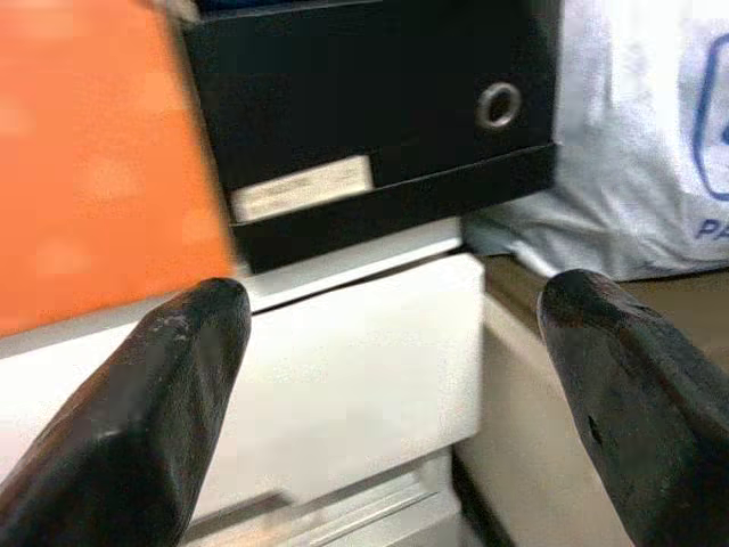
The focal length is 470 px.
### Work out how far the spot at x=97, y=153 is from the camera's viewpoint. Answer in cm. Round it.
About 22 cm from the camera.

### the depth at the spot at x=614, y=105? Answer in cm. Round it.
Its depth is about 28 cm.

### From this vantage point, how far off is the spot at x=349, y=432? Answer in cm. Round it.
Close to 35 cm.

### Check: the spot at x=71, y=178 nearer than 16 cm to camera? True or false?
false

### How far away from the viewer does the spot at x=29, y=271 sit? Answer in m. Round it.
Its depth is about 0.24 m.

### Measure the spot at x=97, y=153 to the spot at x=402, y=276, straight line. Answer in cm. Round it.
About 19 cm.

